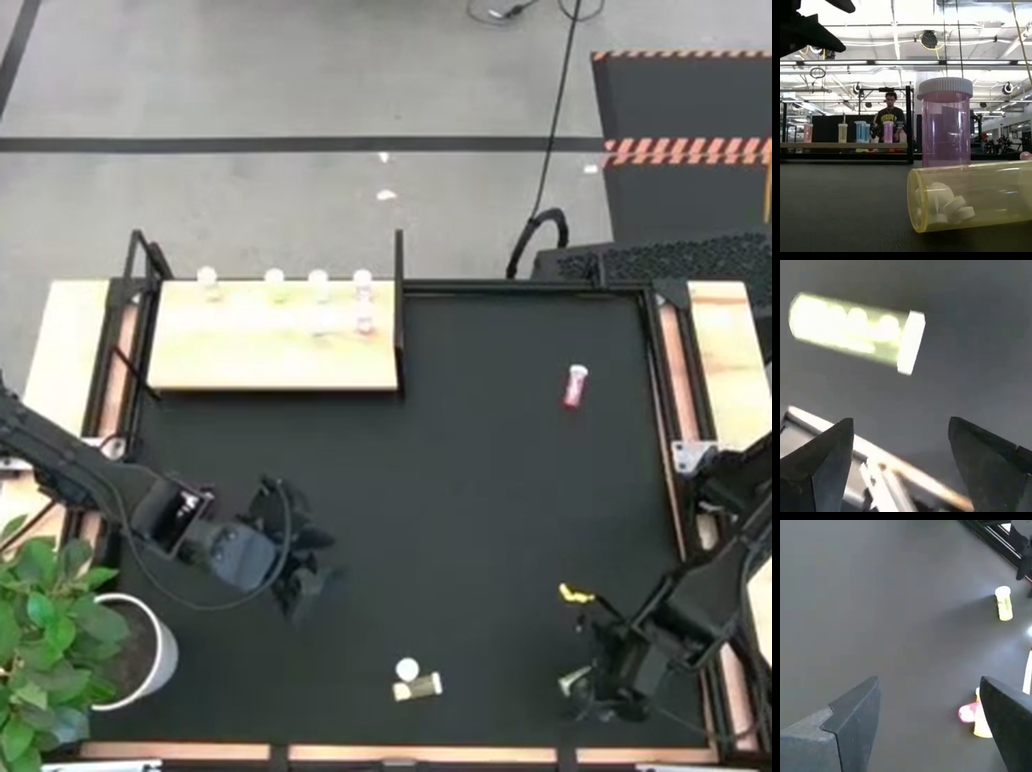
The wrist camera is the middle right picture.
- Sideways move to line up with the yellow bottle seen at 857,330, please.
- 0.022m to the left.
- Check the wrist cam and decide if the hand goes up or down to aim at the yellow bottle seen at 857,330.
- Up.
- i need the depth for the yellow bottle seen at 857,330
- 0.115m.
